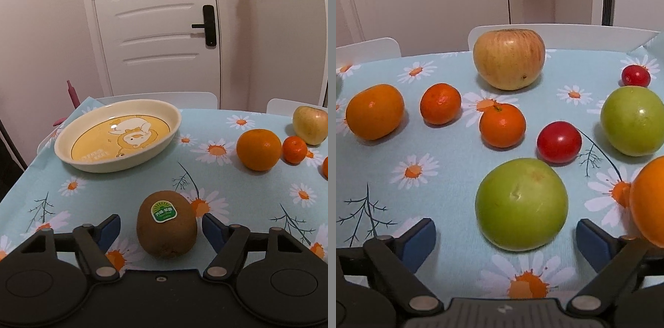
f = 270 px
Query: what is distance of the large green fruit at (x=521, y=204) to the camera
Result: The depth of the large green fruit at (x=521, y=204) is 5.4 inches.
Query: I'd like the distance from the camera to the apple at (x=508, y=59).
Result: Measured from the camera, the apple at (x=508, y=59) is 9.7 inches away.
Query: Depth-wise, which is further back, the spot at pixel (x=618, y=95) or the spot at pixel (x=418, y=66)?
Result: Checking the spot at pixel (x=618, y=95) against the spot at pixel (x=418, y=66), the farther from the camera turns out to be the spot at pixel (x=418, y=66).
